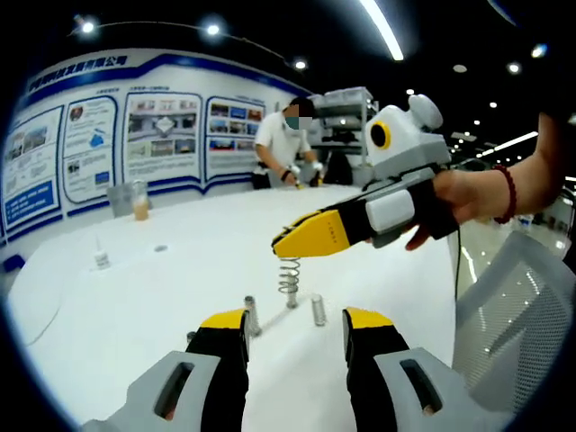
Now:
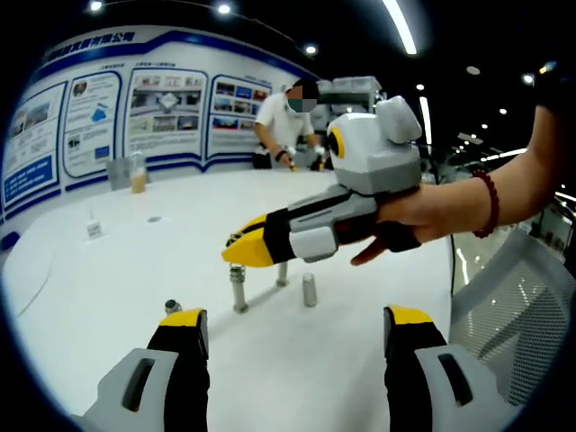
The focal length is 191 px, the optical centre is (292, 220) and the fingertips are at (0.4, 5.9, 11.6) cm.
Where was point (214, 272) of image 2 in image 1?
[226, 300]
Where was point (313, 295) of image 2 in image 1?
[322, 315]
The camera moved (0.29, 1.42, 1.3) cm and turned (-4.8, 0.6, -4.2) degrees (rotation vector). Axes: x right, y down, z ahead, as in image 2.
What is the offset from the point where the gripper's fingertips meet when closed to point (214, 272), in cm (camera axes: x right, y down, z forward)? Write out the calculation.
Match in image 1: (226, 300)
Lens distortion: too large to triangulate
Depth by eye ≈ 25.5 cm
Right of the camera ≈ -11.3 cm
Down from the camera ≈ 7.5 cm
From the fingertips = (right, down, depth) - fingertips = (-11.3, 7.5, 25.5) - (0.4, 5.9, 11.6) = (-11.7, 1.6, 13.9) cm
If I closed now, would that point be between the fingertips? no
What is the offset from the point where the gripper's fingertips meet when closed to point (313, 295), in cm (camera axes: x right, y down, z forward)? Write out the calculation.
Match in image 1: (322, 315)
Lens distortion: small
With the camera's turn undone = (322, 315) rotated by (4.8, -0.6, 4.2) degrees = (313, 297)
Shift in y = 297 - 295 = 2 px, too small to triangulate
Depth by eye ≈ 22.3 cm
Right of the camera ≈ 2.6 cm
Down from the camera ≈ 9.4 cm
From the fingertips = (right, down, depth) - fingertips = (2.6, 9.4, 22.3) - (0.4, 5.9, 11.6) = (2.2, 3.5, 10.7) cm
If I closed now, would that point be between the fingertips? no
